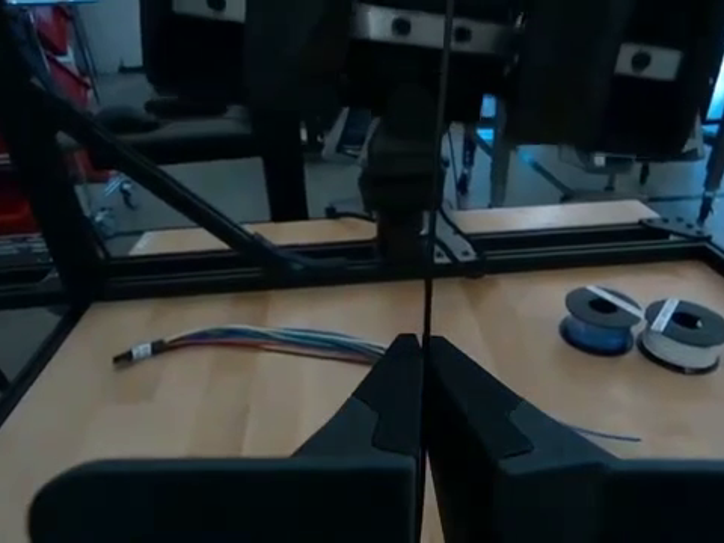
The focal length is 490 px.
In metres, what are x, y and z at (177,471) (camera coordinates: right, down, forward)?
(-0.013, 0.014, 0.034)

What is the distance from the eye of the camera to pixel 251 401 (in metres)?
0.417

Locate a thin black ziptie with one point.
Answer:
[436,180]

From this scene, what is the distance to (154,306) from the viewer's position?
21.59 inches

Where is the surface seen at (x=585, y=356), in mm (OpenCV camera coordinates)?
(207, 78, 440)

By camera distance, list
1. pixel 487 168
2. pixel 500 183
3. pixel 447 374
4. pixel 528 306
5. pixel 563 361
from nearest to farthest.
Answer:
pixel 447 374 < pixel 563 361 < pixel 528 306 < pixel 500 183 < pixel 487 168

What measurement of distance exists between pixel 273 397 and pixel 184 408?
7.5 cm

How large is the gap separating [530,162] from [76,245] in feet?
9.855

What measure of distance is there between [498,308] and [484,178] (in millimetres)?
2331

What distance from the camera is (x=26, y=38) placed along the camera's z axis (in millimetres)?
441

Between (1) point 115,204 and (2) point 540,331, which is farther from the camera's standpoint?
(1) point 115,204

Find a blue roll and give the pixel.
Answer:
(598,320)

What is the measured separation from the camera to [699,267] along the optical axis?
0.556m

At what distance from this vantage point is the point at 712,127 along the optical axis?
2.401 meters

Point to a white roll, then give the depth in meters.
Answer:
[681, 332], 0.411 meters

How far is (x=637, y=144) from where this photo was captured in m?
0.167

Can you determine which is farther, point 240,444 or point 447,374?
point 240,444

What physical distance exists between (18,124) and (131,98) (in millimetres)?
527

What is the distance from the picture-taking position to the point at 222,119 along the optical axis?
902 mm

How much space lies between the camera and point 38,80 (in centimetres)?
44.6
